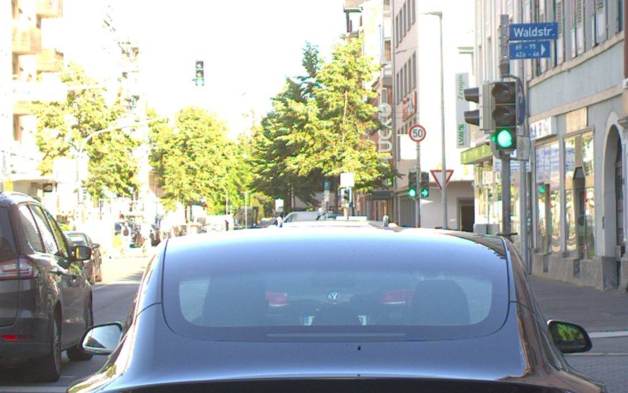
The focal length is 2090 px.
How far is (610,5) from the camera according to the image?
146 feet

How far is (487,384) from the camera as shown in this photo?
563cm

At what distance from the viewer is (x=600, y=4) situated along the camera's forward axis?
44.5 metres

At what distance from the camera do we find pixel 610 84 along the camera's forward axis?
143 ft

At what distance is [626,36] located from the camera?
1633 inches

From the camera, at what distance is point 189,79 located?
64064 millimetres

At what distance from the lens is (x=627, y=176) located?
139 feet

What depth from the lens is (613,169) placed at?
43241 mm
